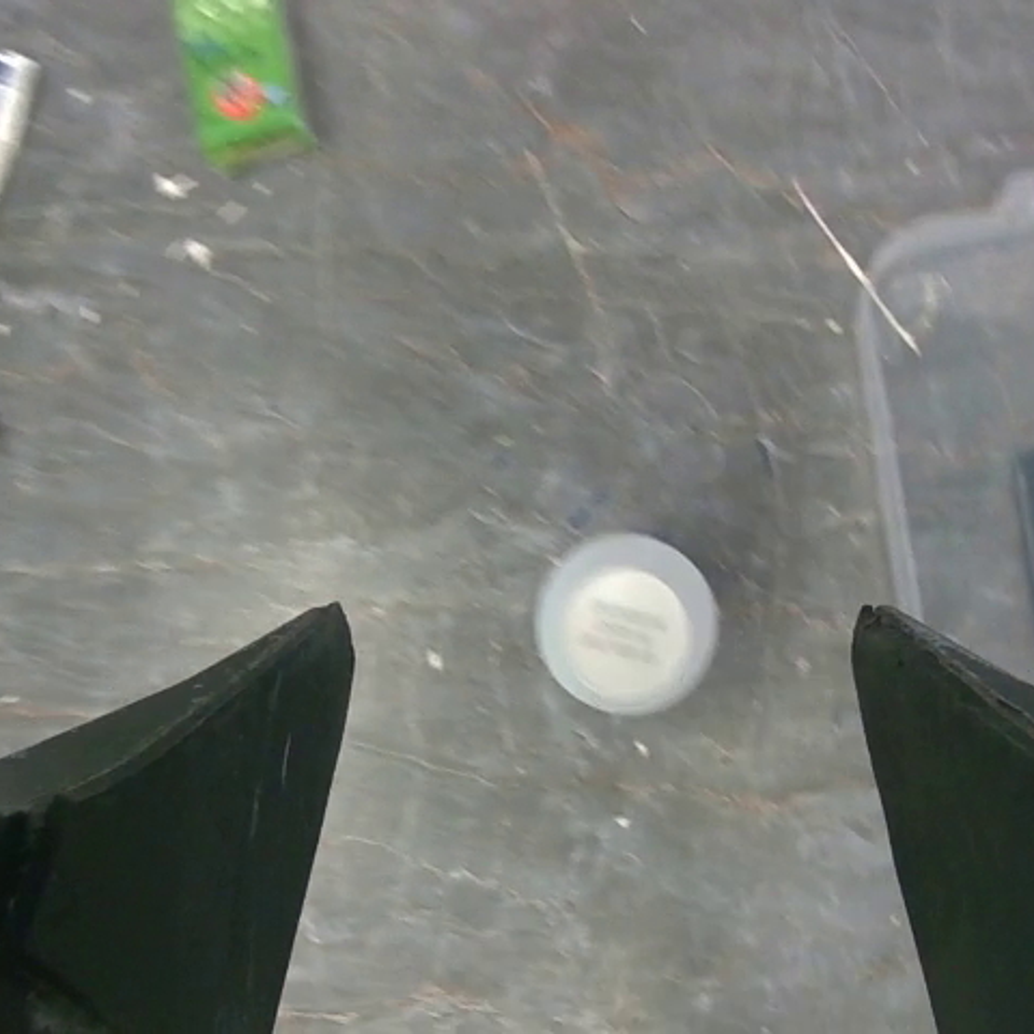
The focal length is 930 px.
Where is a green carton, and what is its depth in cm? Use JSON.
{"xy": [229, 74], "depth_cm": 29.5}
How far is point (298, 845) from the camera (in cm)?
12.4
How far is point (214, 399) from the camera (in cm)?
30.9
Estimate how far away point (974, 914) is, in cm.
10.0
